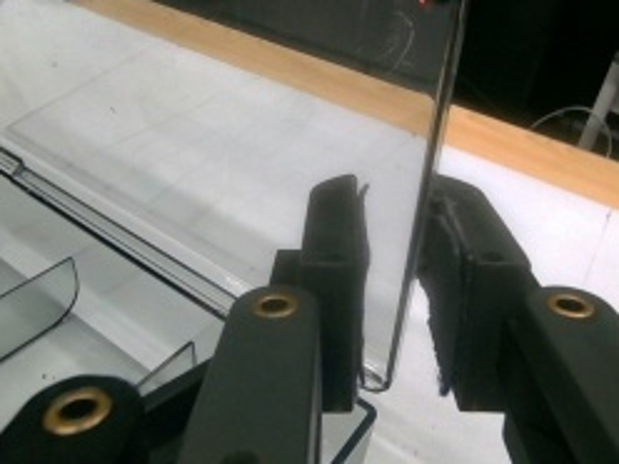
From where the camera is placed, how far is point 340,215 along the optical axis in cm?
8.9

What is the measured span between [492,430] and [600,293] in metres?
0.094

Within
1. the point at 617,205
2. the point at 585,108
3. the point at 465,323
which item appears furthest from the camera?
the point at 585,108

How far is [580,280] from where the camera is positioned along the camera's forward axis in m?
0.237

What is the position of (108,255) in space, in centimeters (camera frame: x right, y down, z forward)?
(-6.3, 0.7, 17.7)

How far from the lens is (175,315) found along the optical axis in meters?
0.171

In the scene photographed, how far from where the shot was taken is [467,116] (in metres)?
0.398

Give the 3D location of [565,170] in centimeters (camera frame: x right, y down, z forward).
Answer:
(17.0, -4.1, 34.6)

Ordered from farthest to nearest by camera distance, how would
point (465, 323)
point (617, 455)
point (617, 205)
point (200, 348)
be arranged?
1. point (617, 205)
2. point (200, 348)
3. point (465, 323)
4. point (617, 455)

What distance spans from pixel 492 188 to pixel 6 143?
229 millimetres

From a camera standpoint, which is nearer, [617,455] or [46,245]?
[617,455]

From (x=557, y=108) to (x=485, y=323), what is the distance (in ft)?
5.384

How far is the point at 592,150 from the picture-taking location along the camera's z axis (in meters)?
1.466

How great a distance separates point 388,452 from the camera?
0.171 m

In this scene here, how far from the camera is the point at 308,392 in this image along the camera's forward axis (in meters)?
0.057

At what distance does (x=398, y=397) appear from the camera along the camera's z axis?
0.187m

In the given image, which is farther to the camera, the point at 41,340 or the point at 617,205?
the point at 617,205

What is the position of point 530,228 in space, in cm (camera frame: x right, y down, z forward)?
(11.1, -0.2, 26.6)

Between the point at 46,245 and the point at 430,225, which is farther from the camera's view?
the point at 46,245

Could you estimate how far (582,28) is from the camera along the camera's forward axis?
135.7cm

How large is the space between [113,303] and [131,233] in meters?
0.034

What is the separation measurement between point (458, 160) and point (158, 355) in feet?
0.668

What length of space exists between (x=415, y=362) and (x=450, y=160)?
152 millimetres
